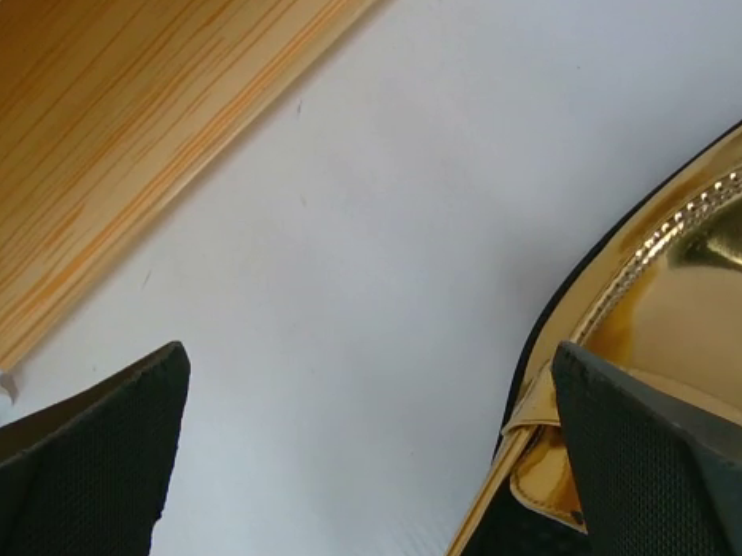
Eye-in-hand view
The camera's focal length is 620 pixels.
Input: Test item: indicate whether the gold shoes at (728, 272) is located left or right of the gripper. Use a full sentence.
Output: In the photo, the gold shoes at (728, 272) is found to the right of the gripper.
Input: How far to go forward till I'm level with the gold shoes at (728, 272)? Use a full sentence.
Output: The axial distance from the jaws to the gold shoes at (728, 272) is 2.1 inches.
